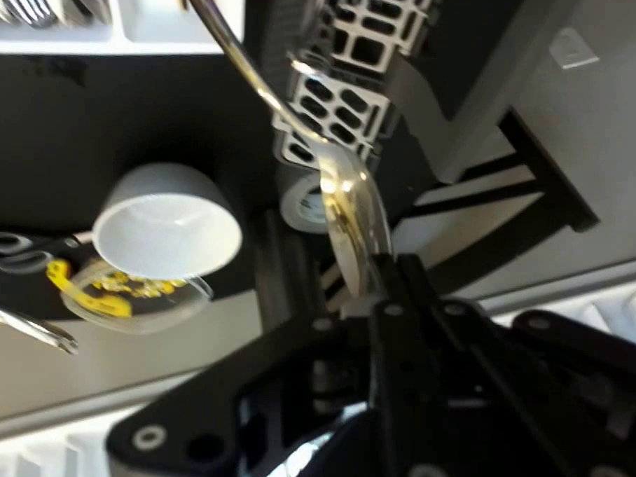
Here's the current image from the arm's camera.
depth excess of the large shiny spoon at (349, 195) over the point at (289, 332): 70 mm
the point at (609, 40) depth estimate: 1136 mm
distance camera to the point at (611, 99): 1045 mm
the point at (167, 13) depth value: 445 mm
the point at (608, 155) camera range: 975 mm
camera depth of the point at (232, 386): 98 mm
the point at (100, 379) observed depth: 861 mm
